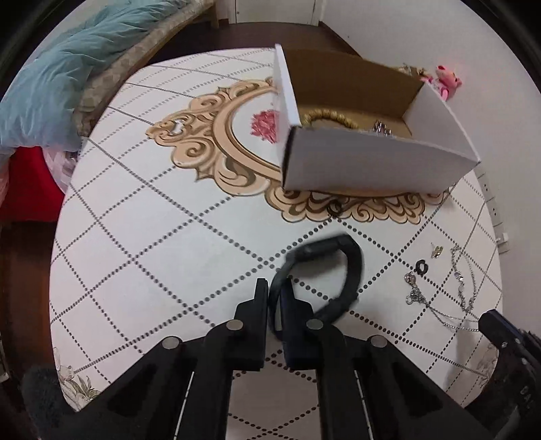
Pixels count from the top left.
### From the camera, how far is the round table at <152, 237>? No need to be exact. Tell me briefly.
Depth: 14 cm.

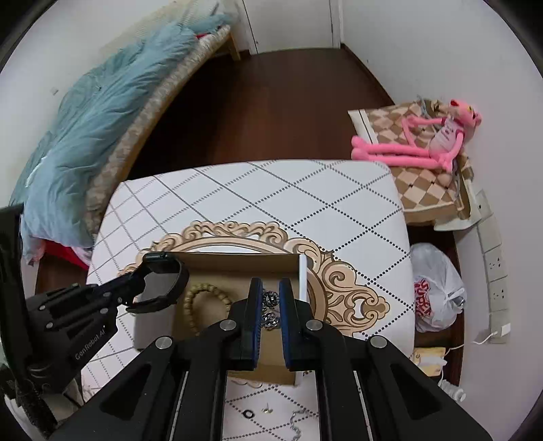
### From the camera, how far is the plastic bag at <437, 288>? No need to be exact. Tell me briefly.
Depth: 42 cm.

